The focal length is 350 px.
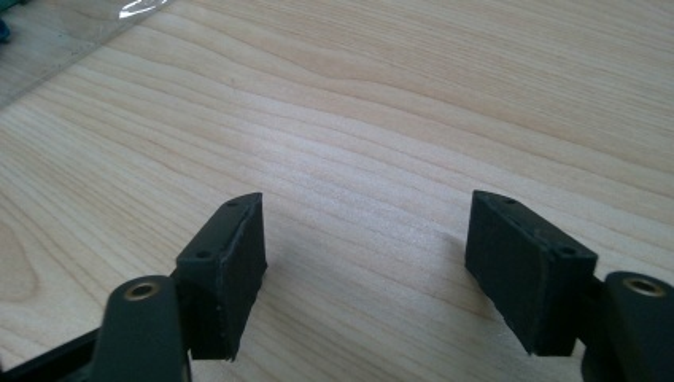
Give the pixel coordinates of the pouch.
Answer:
[135, 7]

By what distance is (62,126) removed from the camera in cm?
14.2

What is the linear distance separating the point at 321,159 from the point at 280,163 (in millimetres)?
15

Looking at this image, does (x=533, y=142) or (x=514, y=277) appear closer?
(x=514, y=277)

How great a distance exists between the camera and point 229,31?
0.552 feet

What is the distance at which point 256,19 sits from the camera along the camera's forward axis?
17.1cm

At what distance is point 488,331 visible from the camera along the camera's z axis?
0.096 meters

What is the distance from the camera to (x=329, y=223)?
0.114 meters

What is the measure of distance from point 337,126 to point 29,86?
142 mm

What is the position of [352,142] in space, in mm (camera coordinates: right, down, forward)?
(6, -18, 131)

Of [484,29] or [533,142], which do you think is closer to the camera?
[533,142]

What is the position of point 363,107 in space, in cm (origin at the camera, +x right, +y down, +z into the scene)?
(1.1, -3.4, 13.9)

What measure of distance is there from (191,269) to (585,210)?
0.391 feet

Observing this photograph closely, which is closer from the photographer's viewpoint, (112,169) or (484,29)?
(112,169)

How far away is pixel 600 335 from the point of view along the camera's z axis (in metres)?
0.060

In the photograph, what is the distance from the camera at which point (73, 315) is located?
10.3 centimetres

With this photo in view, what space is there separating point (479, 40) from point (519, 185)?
0.077 m

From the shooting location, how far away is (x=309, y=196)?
0.120m
